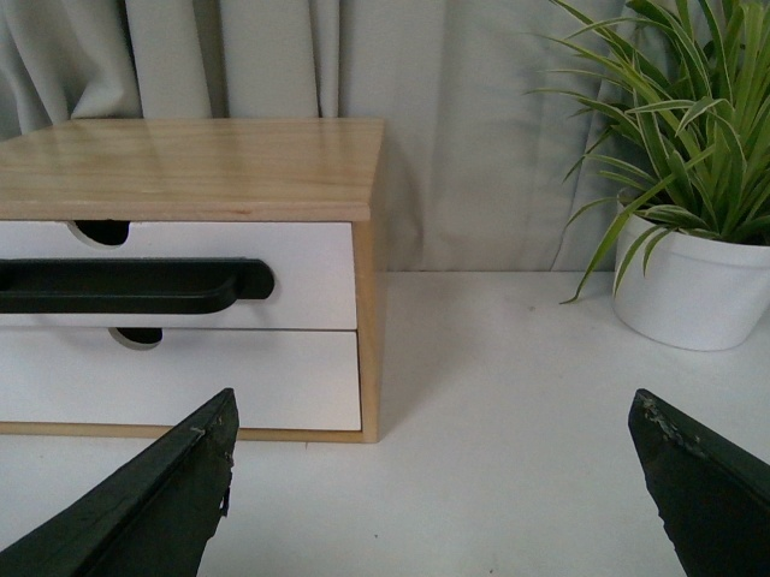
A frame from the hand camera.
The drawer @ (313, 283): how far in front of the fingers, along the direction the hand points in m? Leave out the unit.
0.197
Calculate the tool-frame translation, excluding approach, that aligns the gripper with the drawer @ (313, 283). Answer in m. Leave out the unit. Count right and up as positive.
-0.055, -0.080
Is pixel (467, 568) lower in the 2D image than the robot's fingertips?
yes
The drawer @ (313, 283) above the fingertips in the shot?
yes
